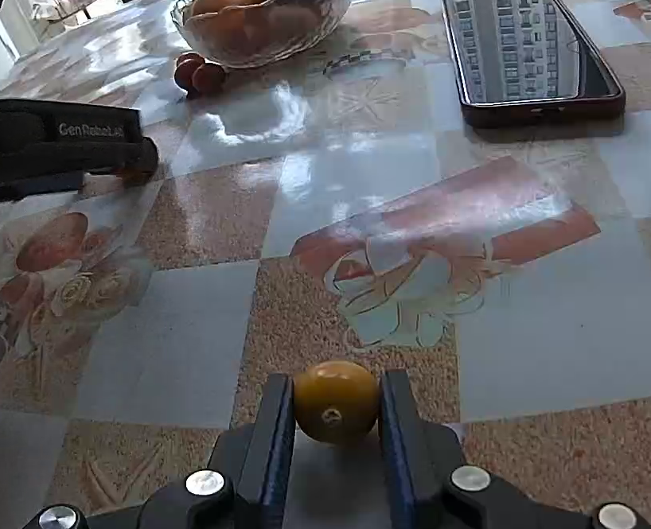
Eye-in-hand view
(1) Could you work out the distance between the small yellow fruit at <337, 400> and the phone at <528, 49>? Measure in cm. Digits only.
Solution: 19.8
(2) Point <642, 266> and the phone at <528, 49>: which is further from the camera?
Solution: phone at <528, 49>
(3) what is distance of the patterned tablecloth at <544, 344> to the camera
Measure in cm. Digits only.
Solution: 12.6
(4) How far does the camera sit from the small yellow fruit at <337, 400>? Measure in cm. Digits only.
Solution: 10.8
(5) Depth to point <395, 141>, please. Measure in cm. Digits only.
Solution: 20.2
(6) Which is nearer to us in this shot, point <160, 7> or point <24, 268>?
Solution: point <24, 268>
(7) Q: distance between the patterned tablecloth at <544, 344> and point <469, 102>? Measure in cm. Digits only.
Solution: 11.4
